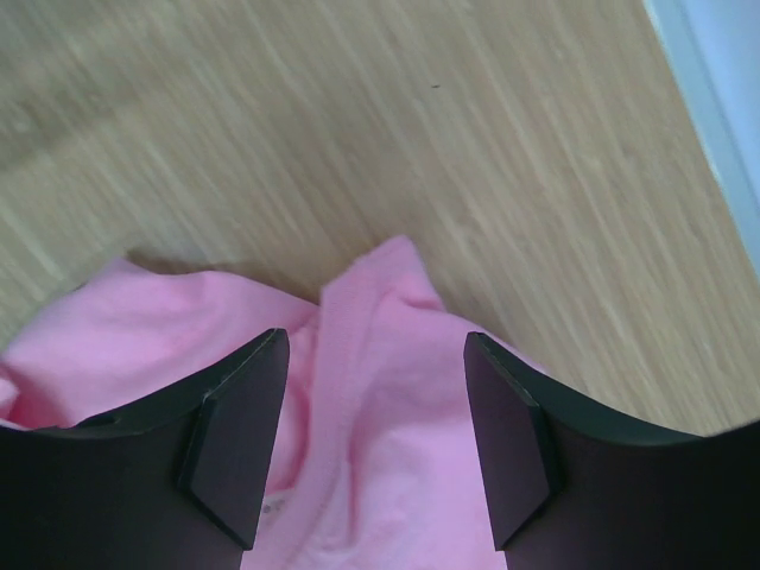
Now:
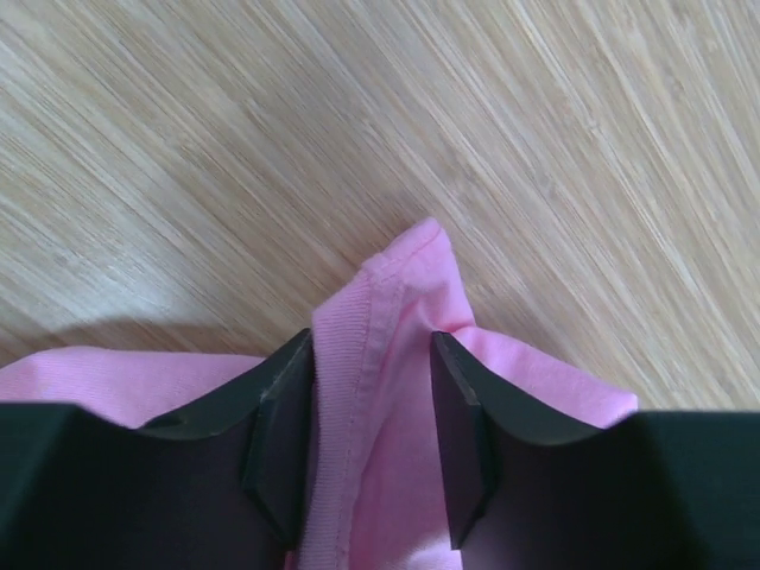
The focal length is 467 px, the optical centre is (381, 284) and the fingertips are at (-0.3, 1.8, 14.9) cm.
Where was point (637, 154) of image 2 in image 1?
[589, 235]
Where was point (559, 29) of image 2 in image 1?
[545, 149]
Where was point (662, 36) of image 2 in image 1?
[614, 164]
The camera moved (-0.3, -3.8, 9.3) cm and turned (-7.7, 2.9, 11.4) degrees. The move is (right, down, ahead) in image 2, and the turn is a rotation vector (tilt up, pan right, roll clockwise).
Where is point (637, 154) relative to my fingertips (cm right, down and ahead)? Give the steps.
Same point in image 1: (589, 235)
Lens distortion: small
Without the rotation = (589, 235) rotated by (7.7, -2.9, -11.4) degrees = (547, 134)
Parallax in x = 547 - 637 = -90 px
Pixels from centre = 547 - 381 = 166 px
Depth = (focal length * move right - pixels from centre * move ahead) / parallax = (467 * (-0.3) - 166 * 9.3) / (-90) = (-140.1 - 1543.8) / (-90) = -1683.9 / (-90) = 18.7 cm
Right of the camera ~ 10.4 cm
Down from the camera ~ -5.3 cm
From the fingertips = (right, down, depth) - fingertips = (10.4, -5.3, 18.7) - (-0.3, 1.8, 14.9) = (10.7, -7.1, 3.8) cm
Between the fingers? no
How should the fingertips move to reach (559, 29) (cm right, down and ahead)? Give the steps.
Same point in image 1: (545, 149)
Lens distortion: small
Without the rotation = (545, 149) rotated by (7.7, -2.9, -11.4) degrees = (490, 52)
Parallax in x = 490 - 559 = -69 px
Pixels from centre = 490 - 381 = 109 px
Depth = (focal length * move right - pixels from centre * move ahead) / parallax = (467 * (-0.3) - 109 * 9.3) / (-69) = (-140.1 - 1013.7) / (-69) = -1153.8 / (-69) = 16.7 cm
Right of the camera ~ 6.5 cm
Down from the camera ~ -9.3 cm
From the fingertips = (right, down, depth) - fingertips = (6.5, -9.3, 16.7) - (-0.3, 1.8, 14.9) = (6.8, -11.1, 1.8) cm
Between the fingers? no
